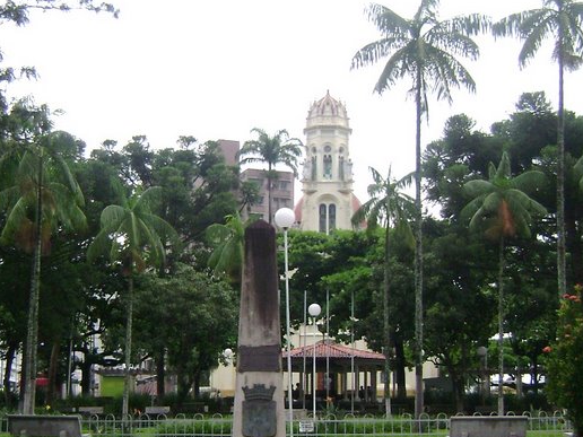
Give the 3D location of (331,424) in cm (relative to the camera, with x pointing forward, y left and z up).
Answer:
(2748, -105, -535)

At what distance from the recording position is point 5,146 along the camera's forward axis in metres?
33.0

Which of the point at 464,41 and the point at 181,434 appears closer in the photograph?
the point at 181,434

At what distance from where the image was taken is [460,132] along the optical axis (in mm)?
47425

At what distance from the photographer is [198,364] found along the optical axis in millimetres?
51230

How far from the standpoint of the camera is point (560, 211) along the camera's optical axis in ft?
120

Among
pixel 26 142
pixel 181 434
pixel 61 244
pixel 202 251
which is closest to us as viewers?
pixel 181 434

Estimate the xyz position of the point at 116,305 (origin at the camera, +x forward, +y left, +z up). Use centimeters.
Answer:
(5317, 867, -433)

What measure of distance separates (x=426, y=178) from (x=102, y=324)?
18.9m

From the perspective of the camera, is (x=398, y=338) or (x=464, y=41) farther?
(x=398, y=338)

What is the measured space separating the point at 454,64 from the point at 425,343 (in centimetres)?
1544

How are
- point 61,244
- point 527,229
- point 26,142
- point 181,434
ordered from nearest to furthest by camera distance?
point 181,434, point 26,142, point 527,229, point 61,244

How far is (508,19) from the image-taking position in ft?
115

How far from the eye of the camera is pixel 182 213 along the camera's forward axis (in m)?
58.8

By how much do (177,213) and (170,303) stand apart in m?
12.6

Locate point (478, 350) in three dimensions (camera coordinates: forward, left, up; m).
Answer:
(53.47, -9.51, -6.72)

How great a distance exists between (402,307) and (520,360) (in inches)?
522

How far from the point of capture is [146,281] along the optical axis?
158 ft

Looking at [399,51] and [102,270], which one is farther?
[102,270]

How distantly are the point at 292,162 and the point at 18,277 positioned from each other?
19029 mm

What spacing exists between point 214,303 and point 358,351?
7.14m

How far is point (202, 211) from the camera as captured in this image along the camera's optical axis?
58949mm

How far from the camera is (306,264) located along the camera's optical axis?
64.7 m
